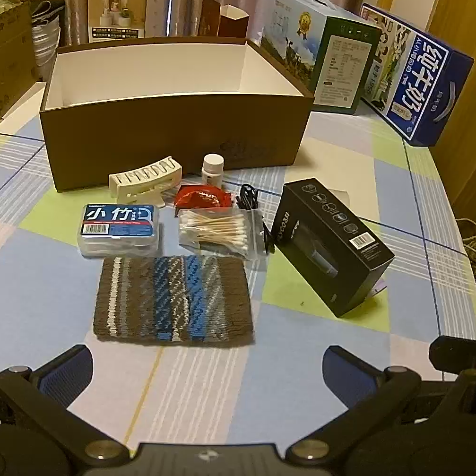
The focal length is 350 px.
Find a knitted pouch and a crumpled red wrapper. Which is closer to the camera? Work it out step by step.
Knitted pouch: at (174, 298), depth ≈ 31.5 cm
Crumpled red wrapper: at (203, 197), depth ≈ 40.6 cm
Depths: 31.5 < 40.6
Answer: knitted pouch
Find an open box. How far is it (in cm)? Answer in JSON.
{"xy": [170, 138], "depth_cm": 41.1}
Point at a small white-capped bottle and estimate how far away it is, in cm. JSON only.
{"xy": [212, 167], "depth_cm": 42.3}
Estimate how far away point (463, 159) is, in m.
0.758
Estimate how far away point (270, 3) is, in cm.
64.6
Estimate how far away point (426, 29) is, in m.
0.549
